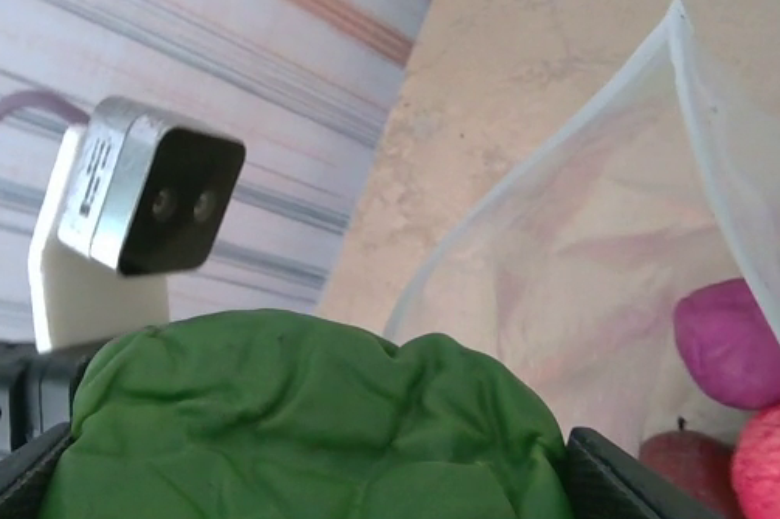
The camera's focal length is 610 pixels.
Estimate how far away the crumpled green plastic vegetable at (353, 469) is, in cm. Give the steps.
Actual span: about 7.2 cm
Edges: (56, 469), (557, 469)
Apparent span = 557 - 56 = 501 px
Distance from the camera = focal length * actual span / apparent span = 610 * 7.2 / 501 = 8.8 cm
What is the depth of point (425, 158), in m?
0.617
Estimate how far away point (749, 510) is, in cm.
29.0
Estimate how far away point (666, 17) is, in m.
0.432
